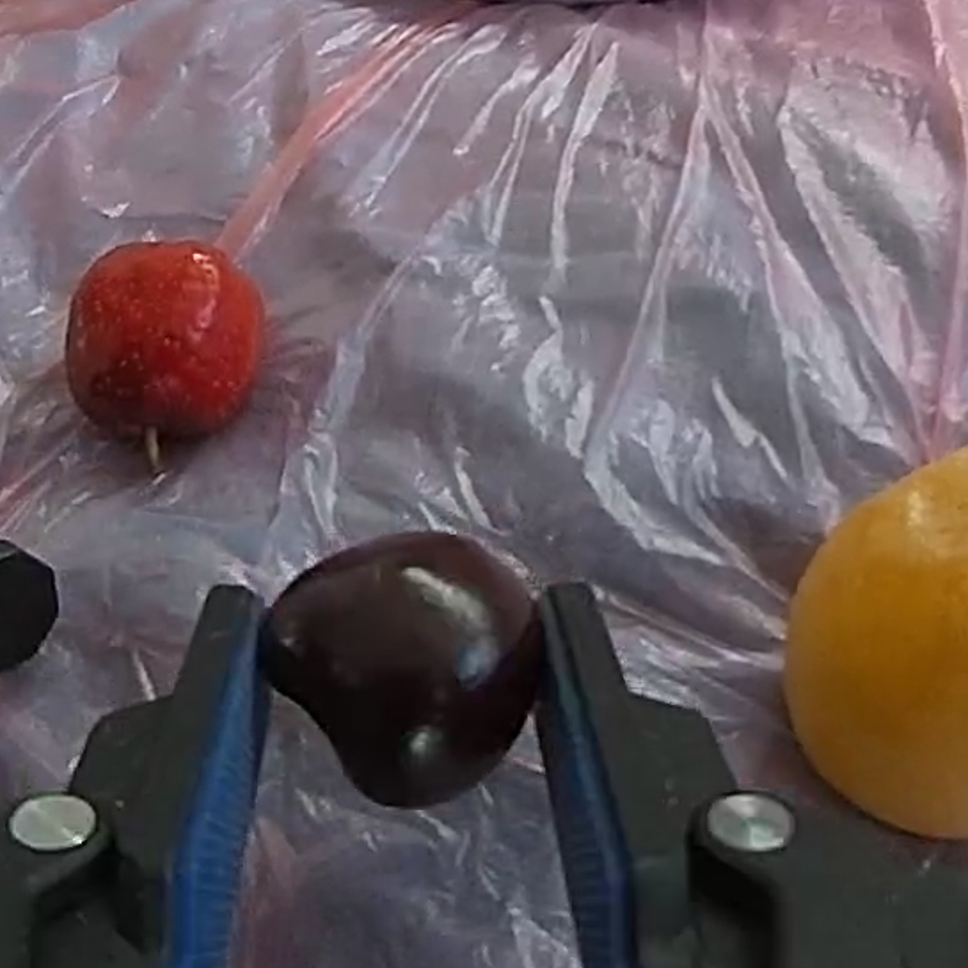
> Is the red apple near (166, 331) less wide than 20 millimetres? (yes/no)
no
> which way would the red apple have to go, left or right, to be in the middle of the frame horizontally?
right
